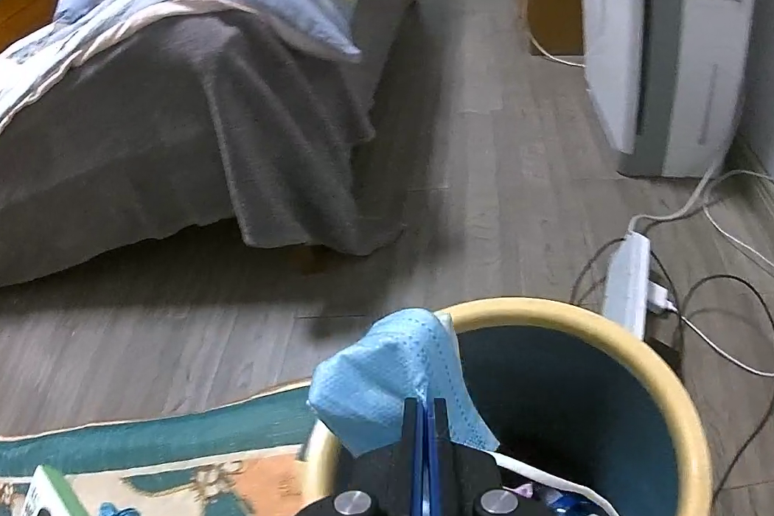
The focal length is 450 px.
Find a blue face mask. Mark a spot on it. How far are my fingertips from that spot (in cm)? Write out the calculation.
Where the fingertips would meet: pixel (428, 430), depth ≈ 12.9 cm
Blue face mask: pixel (358, 394), depth ≈ 12.8 cm
Ahead = object depth − fingertip depth = 12.8 − 12.9 = -0.1 cm
Right of the fingertips ≈ -2.0 cm
Down from the fingertips ≈ -1.1 cm
Straight-line distance = √(ahead² + right² + down²) = √((-0.1)² + (-2.0)² + (-1.1)²) = 2.3 cm
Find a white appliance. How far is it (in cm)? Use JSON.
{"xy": [674, 110], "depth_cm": 67.6}
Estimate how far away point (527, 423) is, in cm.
42.1
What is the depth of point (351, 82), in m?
0.792
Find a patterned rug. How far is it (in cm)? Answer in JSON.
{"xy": [228, 466], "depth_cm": 31.2}
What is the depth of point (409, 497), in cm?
8.4
